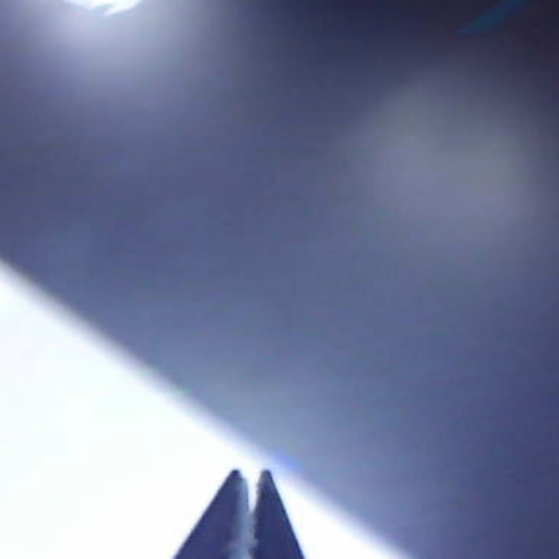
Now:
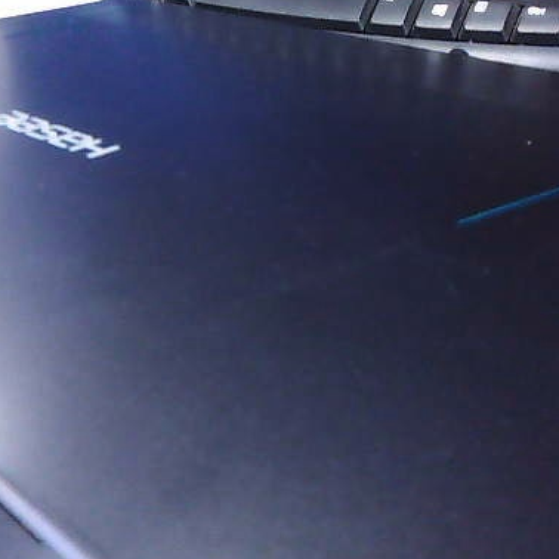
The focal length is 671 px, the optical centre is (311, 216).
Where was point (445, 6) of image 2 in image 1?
out of view
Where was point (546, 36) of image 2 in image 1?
out of view
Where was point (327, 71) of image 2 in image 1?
out of view
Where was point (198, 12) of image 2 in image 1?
out of view
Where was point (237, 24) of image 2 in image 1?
out of view
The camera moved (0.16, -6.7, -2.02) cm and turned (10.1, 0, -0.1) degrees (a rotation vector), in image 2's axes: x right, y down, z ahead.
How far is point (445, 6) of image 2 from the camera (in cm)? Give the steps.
Same point in image 1: out of view, so can't triangulate
Depth by eye ≈ 31.0 cm
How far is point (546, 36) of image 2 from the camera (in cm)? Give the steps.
Same point in image 1: out of view, so can't triangulate
Depth by eye ≈ 28.5 cm
